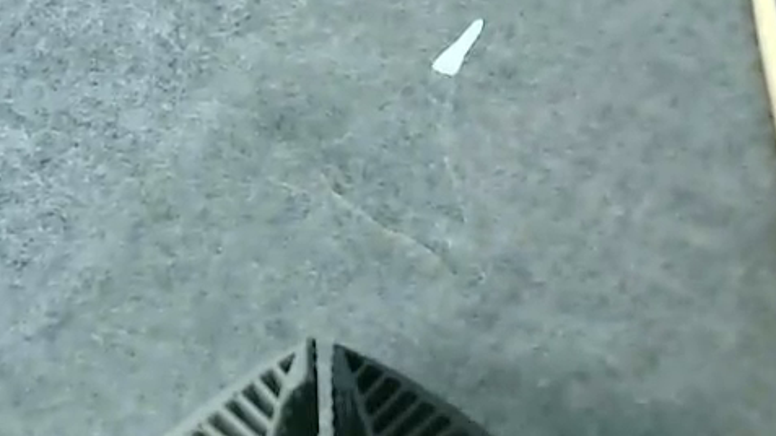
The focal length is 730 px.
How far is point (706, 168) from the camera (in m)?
0.158
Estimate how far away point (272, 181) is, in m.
0.161
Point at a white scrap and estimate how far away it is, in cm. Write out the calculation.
Position in the image: (456, 47)
Edges: (439, 72), (481, 31)
Apparent size = sqrt((481 - 439)^2 + (72 - 31)^2) = 59 px
Actual size ≈ 1.4 cm
Distance from the camera = focal length * actual size / apparent size = 730 * 1.4 / 59 = 17.3 cm
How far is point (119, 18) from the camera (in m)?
0.172
